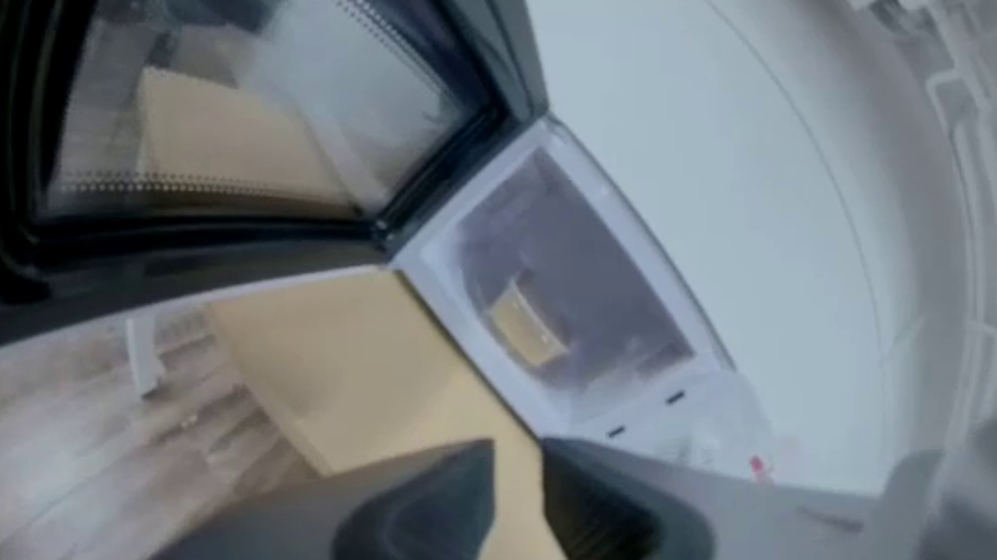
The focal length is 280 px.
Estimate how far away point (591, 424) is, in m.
0.306
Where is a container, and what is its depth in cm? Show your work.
Pixel: (521, 324)
Opposite edges: (499, 297), (549, 362)
Apparent size = sqrt((549 - 499)**2 + (362 - 297)**2) = 82 px
Real size ~ 10.2 cm
Depth = focal length * real size / apparent size = 280 * 10.2 / 82 = 34.8 cm
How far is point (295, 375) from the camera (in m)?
0.155
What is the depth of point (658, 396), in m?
0.281
